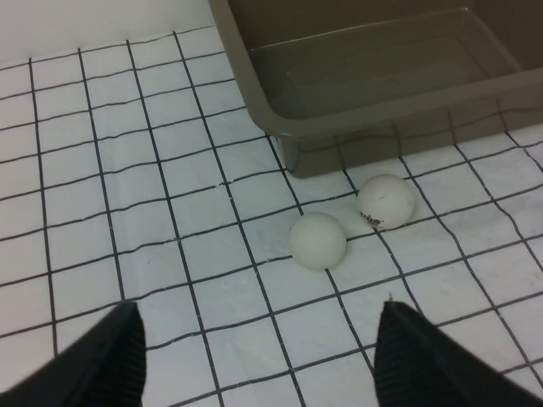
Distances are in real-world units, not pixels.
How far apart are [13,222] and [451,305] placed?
331 millimetres

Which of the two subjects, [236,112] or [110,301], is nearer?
[110,301]

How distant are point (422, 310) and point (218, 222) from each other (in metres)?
0.160

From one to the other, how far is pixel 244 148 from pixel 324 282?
0.141 m

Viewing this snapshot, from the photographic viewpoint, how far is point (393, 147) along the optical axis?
1.321 feet

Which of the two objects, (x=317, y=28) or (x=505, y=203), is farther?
(x=317, y=28)

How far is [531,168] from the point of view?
1.387 ft

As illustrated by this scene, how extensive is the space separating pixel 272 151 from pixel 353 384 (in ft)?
0.659

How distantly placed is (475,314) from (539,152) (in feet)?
0.543

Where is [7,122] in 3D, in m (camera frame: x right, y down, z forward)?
(-0.239, -0.073, 0.455)

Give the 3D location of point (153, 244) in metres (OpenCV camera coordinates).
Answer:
(-0.089, 0.031, 0.381)

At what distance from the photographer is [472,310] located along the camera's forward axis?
351 millimetres

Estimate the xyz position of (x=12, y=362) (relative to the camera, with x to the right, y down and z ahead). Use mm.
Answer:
(-169, 104, 328)

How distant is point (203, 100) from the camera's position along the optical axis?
18.59 inches

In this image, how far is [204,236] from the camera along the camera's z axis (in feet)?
1.263

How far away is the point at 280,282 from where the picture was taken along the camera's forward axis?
362 mm

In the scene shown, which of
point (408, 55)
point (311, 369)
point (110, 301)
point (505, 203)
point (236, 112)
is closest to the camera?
point (311, 369)

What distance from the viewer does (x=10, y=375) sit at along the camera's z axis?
0.323 meters

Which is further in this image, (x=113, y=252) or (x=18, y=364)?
(x=113, y=252)

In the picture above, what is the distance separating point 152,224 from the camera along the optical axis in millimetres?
391

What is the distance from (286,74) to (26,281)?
28.9 cm

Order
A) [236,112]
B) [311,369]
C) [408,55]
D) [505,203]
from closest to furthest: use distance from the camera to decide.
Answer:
1. [311,369]
2. [505,203]
3. [236,112]
4. [408,55]

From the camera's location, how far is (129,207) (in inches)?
15.78
